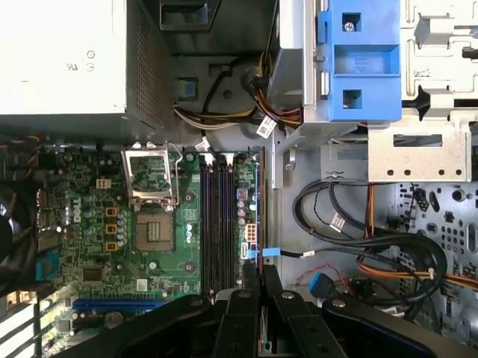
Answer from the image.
The processor socket at <151, 224> would end up on which side, right or left, if the picture were turned through 180°? right
Which side of the ram at <261, 216>, right or left from the camera's view, is farther from the processor socket at <151, 224> for a hand to reach in? right
